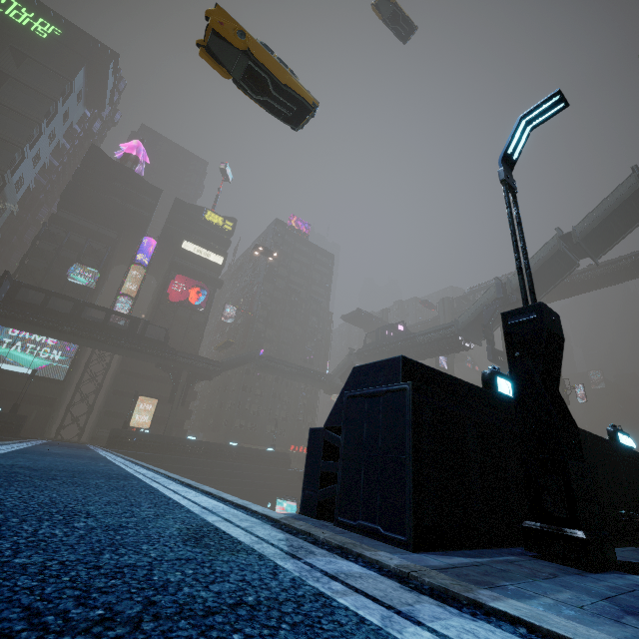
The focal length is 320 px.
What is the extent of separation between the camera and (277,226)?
71.2 metres

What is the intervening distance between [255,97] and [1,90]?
69.8 metres

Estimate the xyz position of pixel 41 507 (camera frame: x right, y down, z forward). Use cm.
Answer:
(-258, 175, 297)

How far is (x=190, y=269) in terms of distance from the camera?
56875 millimetres

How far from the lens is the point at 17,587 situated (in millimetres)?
1414

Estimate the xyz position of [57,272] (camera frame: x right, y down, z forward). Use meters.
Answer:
(-38.25, -6.92, 46.62)

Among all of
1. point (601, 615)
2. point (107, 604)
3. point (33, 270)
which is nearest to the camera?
point (107, 604)

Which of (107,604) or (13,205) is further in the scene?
(13,205)

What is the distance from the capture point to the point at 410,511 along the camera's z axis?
3160mm

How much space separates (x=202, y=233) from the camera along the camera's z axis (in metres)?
60.7

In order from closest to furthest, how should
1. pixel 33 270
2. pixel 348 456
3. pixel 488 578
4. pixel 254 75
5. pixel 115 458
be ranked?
1. pixel 488 578
2. pixel 348 456
3. pixel 254 75
4. pixel 115 458
5. pixel 33 270

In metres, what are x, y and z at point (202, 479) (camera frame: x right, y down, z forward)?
(-14.49, 19.80, 39.47)

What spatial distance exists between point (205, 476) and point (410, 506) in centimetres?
4343

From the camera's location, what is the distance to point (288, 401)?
205 ft

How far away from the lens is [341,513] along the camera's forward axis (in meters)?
3.87

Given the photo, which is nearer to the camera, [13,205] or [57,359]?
[57,359]

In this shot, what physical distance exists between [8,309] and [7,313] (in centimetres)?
60

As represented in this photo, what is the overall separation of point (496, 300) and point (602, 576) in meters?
37.9

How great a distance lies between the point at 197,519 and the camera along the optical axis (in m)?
3.29

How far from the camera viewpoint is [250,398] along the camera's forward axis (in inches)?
2201

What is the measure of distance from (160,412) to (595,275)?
216ft

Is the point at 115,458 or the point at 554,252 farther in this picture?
the point at 554,252

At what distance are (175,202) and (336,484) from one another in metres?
65.8
